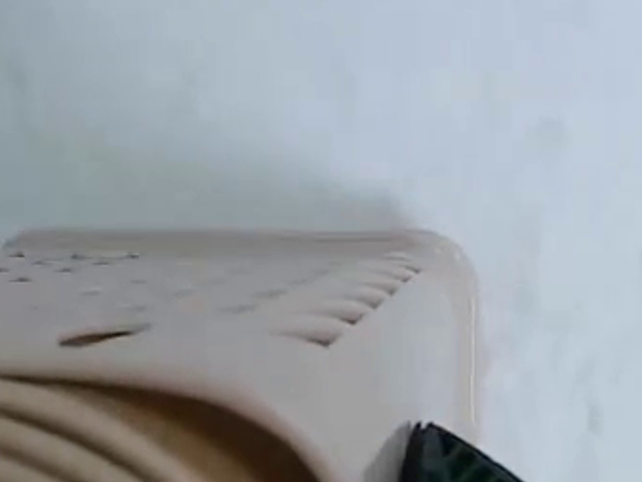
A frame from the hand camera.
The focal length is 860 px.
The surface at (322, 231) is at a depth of 26.8 cm.
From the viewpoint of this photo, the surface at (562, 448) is 25.1 cm away.
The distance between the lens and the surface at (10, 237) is 28.3 cm.
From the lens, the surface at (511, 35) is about 26.3 cm away.
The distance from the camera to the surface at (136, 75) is 28.1 cm.
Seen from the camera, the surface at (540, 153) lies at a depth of 25.9 cm.
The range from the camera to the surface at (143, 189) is 27.8 cm.
